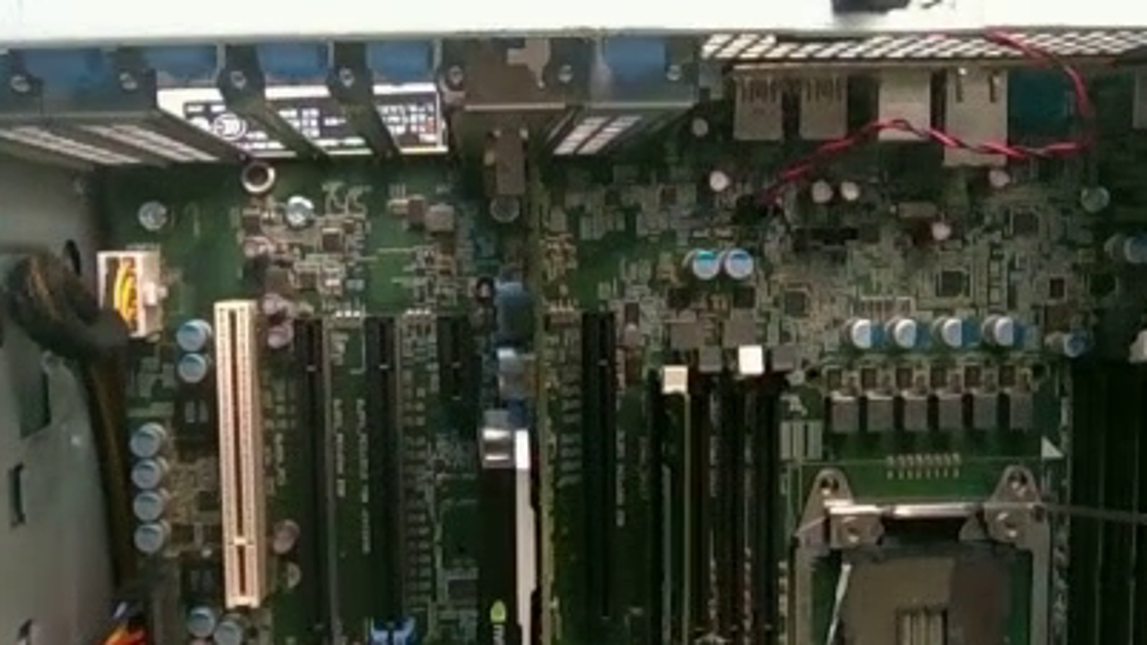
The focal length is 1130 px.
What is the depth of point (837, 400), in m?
0.32
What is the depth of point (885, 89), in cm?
29.1
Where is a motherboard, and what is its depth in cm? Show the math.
Position in the image: (612, 429)
Edges: (152, 610), (1072, 494)
Size in the image = sqrt((1072 - 152)**2 + (610 - 494)**2) = 927 px
True size ~ 26.8 cm
Depth = focal length * true size / size in the image = 1130 * 26.8 / 927 = 32.7 cm
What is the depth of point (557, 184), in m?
0.32
